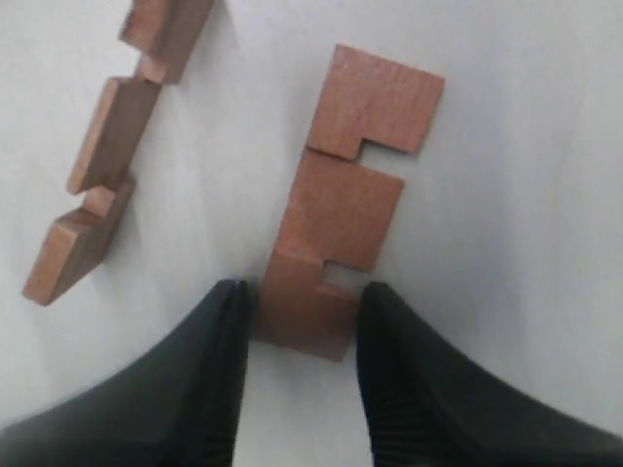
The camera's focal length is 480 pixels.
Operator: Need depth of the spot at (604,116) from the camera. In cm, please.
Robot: It's about 10.9 cm away.
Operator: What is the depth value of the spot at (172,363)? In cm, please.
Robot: About 7.7 cm.
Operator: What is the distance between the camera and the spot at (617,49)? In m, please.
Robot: Roughly 0.105 m.
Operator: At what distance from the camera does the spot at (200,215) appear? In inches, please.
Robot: The spot at (200,215) sits about 4.7 in away.
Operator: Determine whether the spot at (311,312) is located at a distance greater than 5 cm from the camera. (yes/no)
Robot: Yes.
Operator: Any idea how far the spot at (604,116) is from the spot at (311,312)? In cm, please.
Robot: approx 8.1 cm
